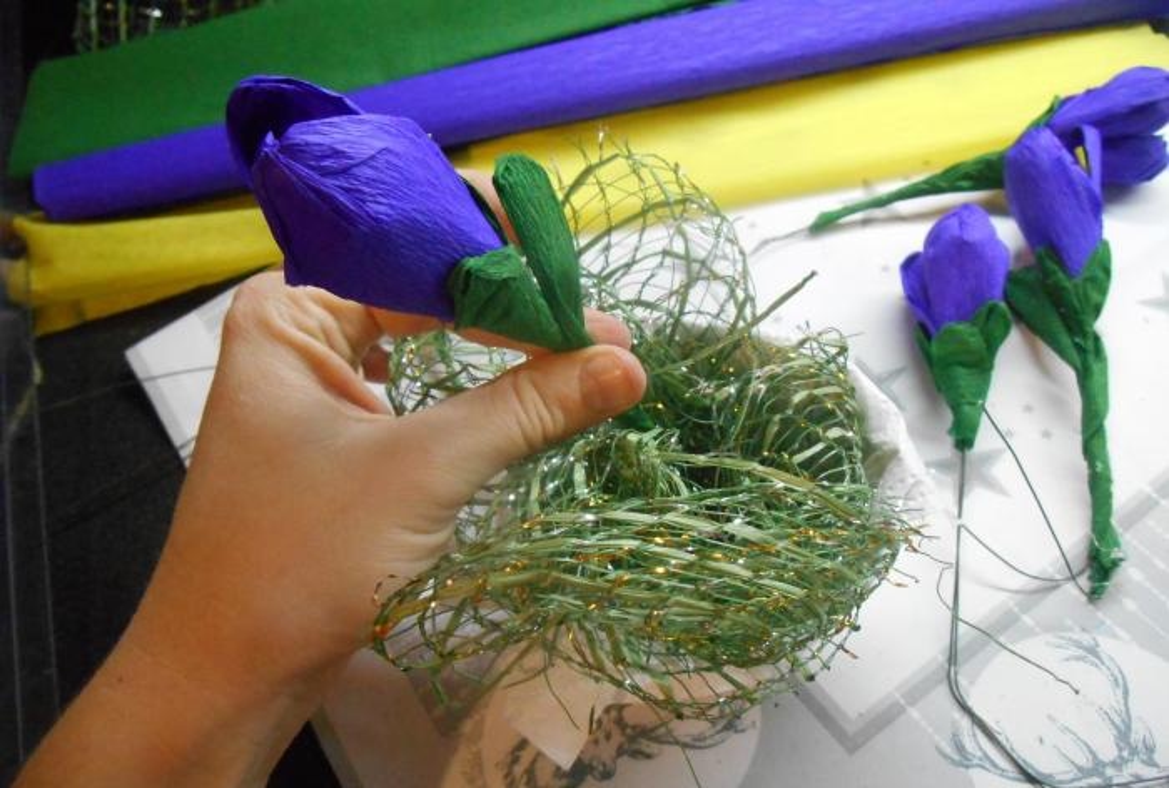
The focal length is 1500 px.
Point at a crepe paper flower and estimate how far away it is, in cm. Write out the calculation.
Position in the image: (1069, 306)
Endpoints: (1039, 129), (1106, 590)
Apparent span = √((1106 - 1039)² + (590 - 129)²) = 466 px
Real span ≈ 14.0 cm
Depth = focal length × real span / apparent span = 1500 × 14.0 / 466 = 45.1 cm
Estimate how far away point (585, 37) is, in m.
0.531
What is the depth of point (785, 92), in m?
0.521
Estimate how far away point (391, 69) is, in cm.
53.9
